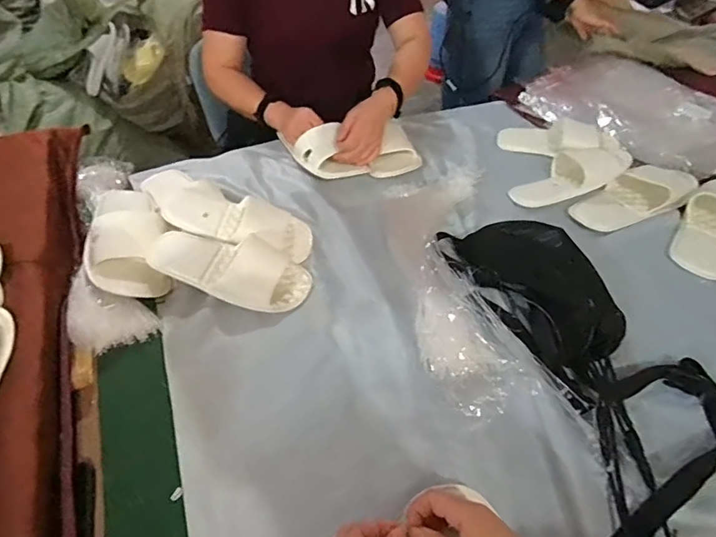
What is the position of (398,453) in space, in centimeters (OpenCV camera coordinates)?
(4.5, 20.7, 54.8)

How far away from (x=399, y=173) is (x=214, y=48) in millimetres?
499

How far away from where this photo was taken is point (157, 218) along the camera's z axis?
0.759 m

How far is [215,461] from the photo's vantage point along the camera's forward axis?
0.523m

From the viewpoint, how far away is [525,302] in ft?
2.283

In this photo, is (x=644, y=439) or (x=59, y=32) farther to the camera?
(x=59, y=32)

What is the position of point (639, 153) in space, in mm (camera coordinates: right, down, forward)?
(575, -234, 1004)

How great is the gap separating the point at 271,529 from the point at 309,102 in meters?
0.981

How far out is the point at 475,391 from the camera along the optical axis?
58.4cm

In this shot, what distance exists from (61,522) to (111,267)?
0.350 meters

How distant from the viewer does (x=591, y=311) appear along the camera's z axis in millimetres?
661

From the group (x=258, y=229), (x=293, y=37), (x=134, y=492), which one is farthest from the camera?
(x=293, y=37)

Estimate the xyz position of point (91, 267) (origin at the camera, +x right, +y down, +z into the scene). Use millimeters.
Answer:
(-370, -1, 681)

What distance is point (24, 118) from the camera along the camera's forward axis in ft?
5.761

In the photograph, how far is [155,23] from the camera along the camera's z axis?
1889 millimetres

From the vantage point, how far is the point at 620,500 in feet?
1.658

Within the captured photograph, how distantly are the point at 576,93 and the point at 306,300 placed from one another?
2.931ft

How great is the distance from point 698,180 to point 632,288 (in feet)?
1.235

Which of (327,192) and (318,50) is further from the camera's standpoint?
(318,50)

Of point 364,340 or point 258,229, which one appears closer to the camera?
point 364,340

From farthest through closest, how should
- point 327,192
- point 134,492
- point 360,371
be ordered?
point 327,192
point 360,371
point 134,492

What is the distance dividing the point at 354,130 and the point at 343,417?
55.4 centimetres

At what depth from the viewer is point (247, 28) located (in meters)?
1.116
